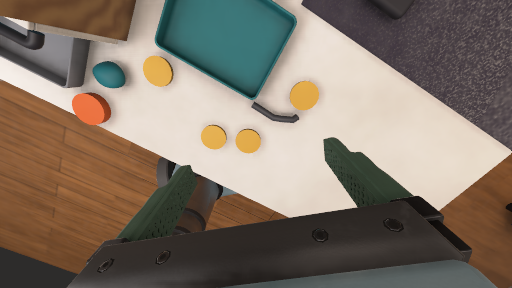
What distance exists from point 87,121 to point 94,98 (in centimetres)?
5.8

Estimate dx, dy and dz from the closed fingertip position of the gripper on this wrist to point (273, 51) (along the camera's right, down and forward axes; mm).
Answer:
(31, -183, 175)

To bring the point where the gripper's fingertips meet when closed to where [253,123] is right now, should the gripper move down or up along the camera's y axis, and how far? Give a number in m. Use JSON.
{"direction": "up", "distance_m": 0.059}

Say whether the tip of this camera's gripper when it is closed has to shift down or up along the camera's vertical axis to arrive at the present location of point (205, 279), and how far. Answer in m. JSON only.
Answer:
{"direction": "down", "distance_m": 0.022}

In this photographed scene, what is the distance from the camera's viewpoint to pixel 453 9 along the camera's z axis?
293 mm

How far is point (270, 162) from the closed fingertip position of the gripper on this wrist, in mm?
271

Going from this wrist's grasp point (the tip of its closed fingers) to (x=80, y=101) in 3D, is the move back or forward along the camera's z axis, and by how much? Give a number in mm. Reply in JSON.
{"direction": "forward", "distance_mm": 215}

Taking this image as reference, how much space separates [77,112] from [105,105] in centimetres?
6.0

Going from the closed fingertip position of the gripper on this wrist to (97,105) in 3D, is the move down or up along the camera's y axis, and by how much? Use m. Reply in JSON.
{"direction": "up", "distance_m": 0.094}

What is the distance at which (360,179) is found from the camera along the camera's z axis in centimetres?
9.1

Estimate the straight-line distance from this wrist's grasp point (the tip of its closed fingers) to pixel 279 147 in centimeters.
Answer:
25.8

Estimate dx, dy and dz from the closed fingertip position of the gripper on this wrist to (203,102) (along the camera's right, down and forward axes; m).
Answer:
(-0.109, -0.101, 0.222)

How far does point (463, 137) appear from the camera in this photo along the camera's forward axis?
376 millimetres

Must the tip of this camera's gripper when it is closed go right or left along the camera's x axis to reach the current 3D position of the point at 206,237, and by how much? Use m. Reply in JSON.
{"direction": "left", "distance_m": 0.018}

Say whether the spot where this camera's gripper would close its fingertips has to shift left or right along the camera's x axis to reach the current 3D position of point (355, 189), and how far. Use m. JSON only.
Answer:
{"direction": "right", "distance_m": 0.054}

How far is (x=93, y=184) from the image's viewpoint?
1.450 meters

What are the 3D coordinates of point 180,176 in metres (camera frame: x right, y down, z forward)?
(-0.057, 0.025, 0.137)

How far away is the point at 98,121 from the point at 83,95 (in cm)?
5.5

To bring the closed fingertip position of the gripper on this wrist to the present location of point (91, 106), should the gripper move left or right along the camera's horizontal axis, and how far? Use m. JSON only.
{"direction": "left", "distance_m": 0.338}

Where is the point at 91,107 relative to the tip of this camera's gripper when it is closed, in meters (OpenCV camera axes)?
(-0.338, -0.090, 0.219)
